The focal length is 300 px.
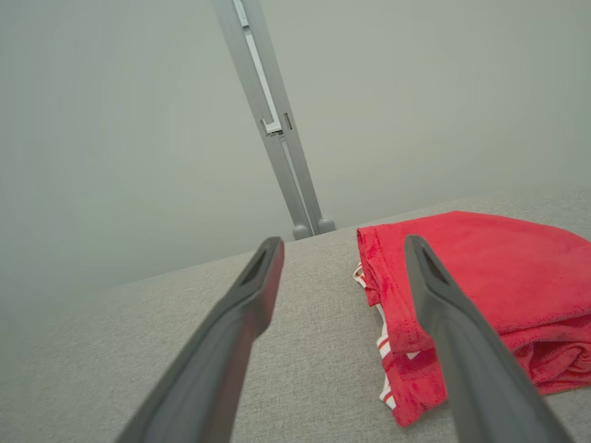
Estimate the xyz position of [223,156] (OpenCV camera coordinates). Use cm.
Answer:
(-15.5, -14.2, 68.5)

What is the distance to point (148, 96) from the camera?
0.632 m

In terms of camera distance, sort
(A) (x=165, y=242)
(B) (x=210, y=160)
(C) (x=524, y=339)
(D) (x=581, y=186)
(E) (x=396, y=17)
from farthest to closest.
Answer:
(A) (x=165, y=242), (B) (x=210, y=160), (E) (x=396, y=17), (D) (x=581, y=186), (C) (x=524, y=339)

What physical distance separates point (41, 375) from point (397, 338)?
1.330 ft

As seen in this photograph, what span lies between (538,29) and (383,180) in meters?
0.427

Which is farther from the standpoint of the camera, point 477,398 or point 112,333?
point 112,333

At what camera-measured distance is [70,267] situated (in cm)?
83.5

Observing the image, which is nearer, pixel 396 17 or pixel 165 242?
pixel 396 17

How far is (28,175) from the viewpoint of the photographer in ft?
2.358

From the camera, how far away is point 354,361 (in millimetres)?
249

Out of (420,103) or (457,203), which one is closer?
(457,203)

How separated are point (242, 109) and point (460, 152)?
49.0cm

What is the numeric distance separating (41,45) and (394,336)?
30.85 inches

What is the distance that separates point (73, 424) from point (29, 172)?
2.101 feet

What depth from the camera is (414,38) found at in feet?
1.821

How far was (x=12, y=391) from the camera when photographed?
356 mm

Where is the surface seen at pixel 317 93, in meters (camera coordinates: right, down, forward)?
(0.045, -0.261, 0.616)

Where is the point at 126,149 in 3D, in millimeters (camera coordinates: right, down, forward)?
(-356, -154, 684)

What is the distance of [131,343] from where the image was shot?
36.3 centimetres

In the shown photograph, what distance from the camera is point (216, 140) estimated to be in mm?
670

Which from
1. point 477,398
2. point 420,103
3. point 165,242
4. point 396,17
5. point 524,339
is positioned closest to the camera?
point 477,398

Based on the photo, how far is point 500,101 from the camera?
1.957 ft

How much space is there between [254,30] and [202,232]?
0.458m
